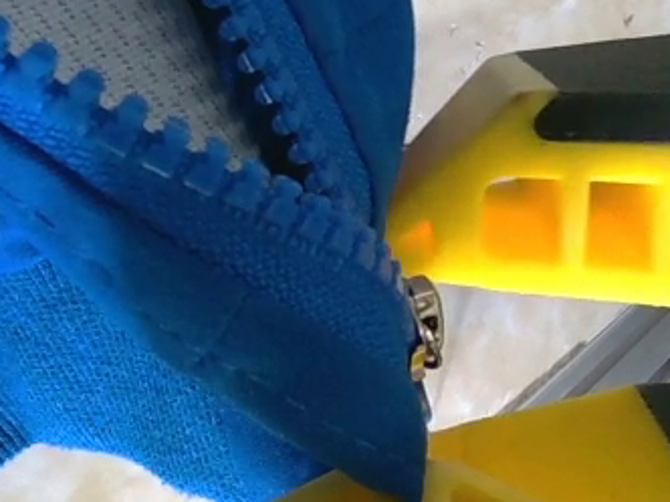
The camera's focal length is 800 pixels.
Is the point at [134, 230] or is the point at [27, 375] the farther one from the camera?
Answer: the point at [27, 375]
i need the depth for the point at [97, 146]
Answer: 2.6 inches
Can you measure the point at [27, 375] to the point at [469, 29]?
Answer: 6.3 inches
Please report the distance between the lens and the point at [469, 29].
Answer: 9.2 inches
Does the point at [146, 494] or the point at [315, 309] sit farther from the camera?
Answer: the point at [146, 494]
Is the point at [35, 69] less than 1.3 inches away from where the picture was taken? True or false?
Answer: false
